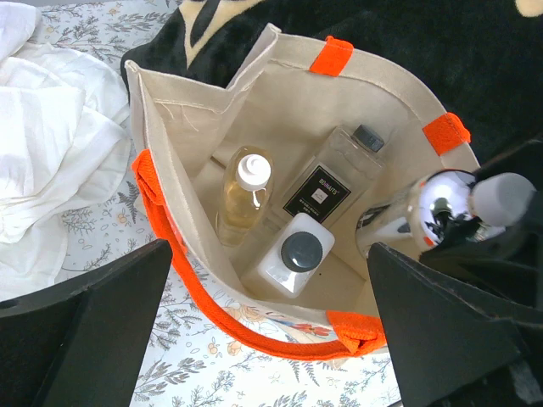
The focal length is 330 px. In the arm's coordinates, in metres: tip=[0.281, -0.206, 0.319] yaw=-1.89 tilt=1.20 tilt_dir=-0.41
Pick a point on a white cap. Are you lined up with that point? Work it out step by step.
White cap: at (253, 174)
Going straight down, the gripper lands at: (214, 291)
Offset right in the image ≈ 0.016 m
Offset up in the image ≈ 0.089 m
Image right, in the arm's axes = (cos(yaw), sin(yaw)) = (cos(-1.89), sin(-1.89)) = (-0.314, -0.949)
Image up, in the arm's axes = (-sin(yaw), cos(yaw)) = (0.949, -0.314)
Move = offset right × image right + offset up × image up = 0.016 × (-0.314, -0.949) + 0.089 × (0.949, -0.314) = (0.079, -0.043) m
Goal = tip + move = (0.281, -0.206) + (0.079, -0.043) = (0.360, -0.249) m
Distance to move = √(0.079² + (-0.043)²) = 0.090 m
Lined up (within 0.02 m)? 0.090 ≥ 0.02, so no
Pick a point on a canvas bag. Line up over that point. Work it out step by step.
Canvas bag: at (274, 95)
Going straight down, the gripper lands at: (214, 291)
Offset right in the image ≈ 0.036 m
Offset up in the image ≈ 0.180 m
Image right, in the arm's axes = (cos(yaw), sin(yaw)) = (cos(-1.89), sin(-1.89)) = (-0.314, -0.949)
Image up, in the arm's axes = (-sin(yaw), cos(yaw)) = (0.949, -0.314)
Move = offset right × image right + offset up × image up = 0.036 × (-0.314, -0.949) + 0.180 × (0.949, -0.314) = (0.160, -0.091) m
Goal = tip + move = (0.281, -0.206) + (0.160, -0.091) = (0.441, -0.297) m
Distance to move = √(0.160² + (-0.091)²) = 0.184 m
Lined up to begin with (within 0.02 m)? 0.184 ≥ 0.02, so no
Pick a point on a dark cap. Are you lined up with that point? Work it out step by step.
Dark cap: at (302, 248)
Going straight down, the gripper lands at: (214, 291)
Offset right in the image ≈ 0.060 m
Offset up in the image ≈ 0.026 m
Image right, in the arm's axes = (cos(yaw), sin(yaw)) = (cos(-1.89), sin(-1.89)) = (-0.314, -0.949)
Image up, in the arm's axes = (-sin(yaw), cos(yaw)) = (0.949, -0.314)
Move = offset right × image right + offset up × image up = 0.060 × (-0.314, -0.949) + 0.026 × (0.949, -0.314) = (0.006, -0.065) m
Goal = tip + move = (0.281, -0.206) + (0.006, -0.065) = (0.287, -0.271) m
Distance to move = √(0.006² + (-0.065)²) = 0.065 m
Lined up (within 0.02 m)? 0.065 ≥ 0.02, so no
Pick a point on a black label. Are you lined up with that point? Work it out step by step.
Black label: at (321, 194)
Going straight down, the gripper lands at: (214, 291)
Offset right in the image ≈ 0.114 m
Offset up in the image ≈ 0.109 m
Image right, in the arm's axes = (cos(yaw), sin(yaw)) = (cos(-1.89), sin(-1.89)) = (-0.314, -0.949)
Image up, in the arm's axes = (-sin(yaw), cos(yaw)) = (0.949, -0.314)
Move = offset right × image right + offset up × image up = 0.114 × (-0.314, -0.949) + 0.109 × (0.949, -0.314) = (0.068, -0.142) m
Goal = tip + move = (0.281, -0.206) + (0.068, -0.142) = (0.349, -0.348) m
Distance to move = √(0.068² + (-0.142)²) = 0.157 m
Lined up (within 0.02 m)? 0.157 ≥ 0.02, so no
